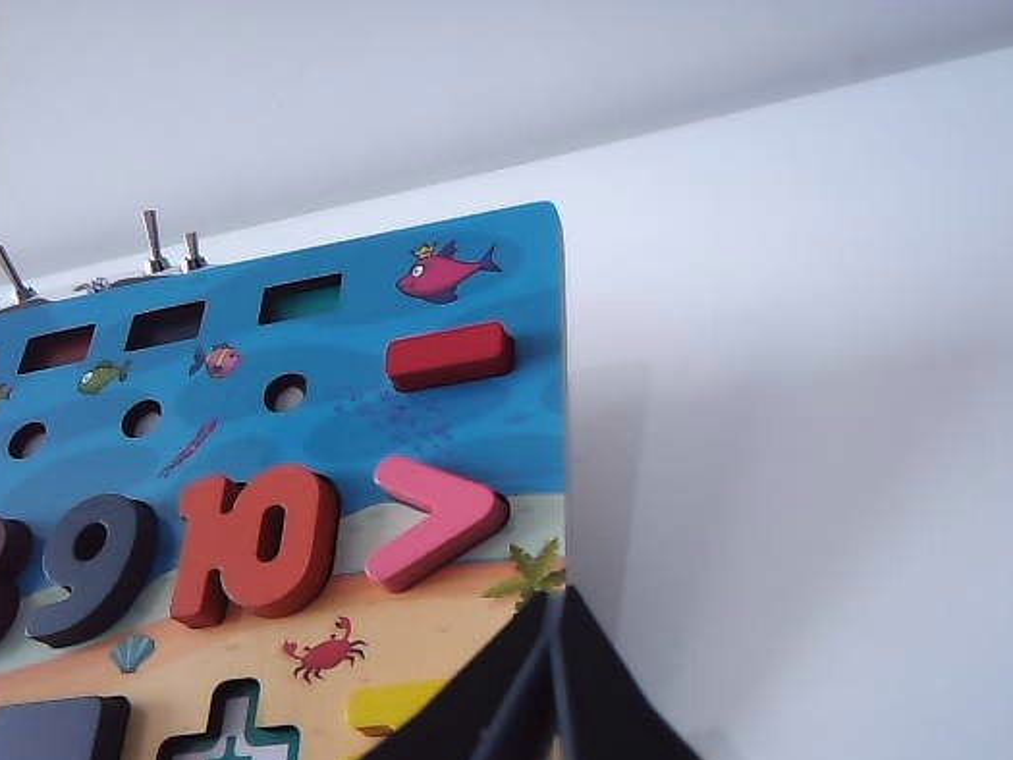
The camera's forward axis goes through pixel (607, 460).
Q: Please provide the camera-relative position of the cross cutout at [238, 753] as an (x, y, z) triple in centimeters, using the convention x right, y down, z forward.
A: (-8.3, 6.6, 19.9)
